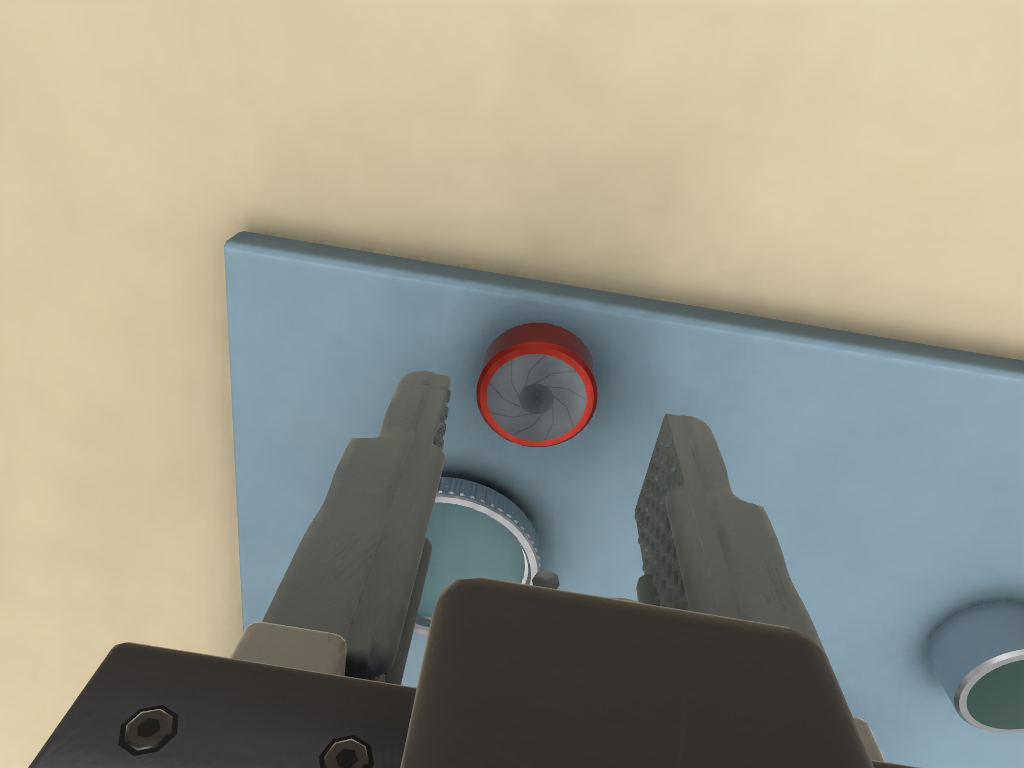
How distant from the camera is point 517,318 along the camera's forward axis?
182mm

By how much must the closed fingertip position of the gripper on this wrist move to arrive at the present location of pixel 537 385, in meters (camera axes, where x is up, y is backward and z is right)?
(0.014, -0.018, -0.001)

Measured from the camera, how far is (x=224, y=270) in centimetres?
19.3

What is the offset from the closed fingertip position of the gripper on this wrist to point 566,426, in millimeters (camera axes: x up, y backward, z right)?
(3, -23, 6)

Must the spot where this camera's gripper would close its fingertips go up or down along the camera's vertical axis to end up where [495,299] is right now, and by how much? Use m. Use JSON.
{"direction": "up", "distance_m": 0.036}

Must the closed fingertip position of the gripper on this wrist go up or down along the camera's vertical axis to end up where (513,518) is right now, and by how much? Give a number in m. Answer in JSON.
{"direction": "down", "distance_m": 0.025}

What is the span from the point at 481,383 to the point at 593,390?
0.093 feet

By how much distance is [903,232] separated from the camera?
0.582 ft

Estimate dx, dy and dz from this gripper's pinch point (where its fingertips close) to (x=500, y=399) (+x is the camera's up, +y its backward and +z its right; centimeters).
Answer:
(1.0, -2.0, -1.1)

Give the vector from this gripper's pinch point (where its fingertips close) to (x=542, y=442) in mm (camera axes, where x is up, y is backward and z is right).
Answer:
(-1, -26, 0)

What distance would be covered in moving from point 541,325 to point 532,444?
3.2 centimetres

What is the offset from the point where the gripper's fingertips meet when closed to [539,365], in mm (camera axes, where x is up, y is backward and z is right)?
(19, -15, -1)

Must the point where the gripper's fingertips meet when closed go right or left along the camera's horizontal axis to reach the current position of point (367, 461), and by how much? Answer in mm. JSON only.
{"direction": "left", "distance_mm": 32}

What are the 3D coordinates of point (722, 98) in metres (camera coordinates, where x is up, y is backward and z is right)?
(0.068, -0.165, 0.050)

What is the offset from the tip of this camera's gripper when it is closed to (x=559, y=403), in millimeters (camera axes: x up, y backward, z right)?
(9, -20, 4)

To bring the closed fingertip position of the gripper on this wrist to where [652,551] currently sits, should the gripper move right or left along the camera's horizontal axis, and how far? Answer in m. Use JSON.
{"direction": "right", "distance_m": 0.021}

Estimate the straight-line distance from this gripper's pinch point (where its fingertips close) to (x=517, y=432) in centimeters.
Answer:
2.6

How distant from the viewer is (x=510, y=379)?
175 millimetres

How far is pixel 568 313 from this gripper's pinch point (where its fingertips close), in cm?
4.0

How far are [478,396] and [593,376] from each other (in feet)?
0.098
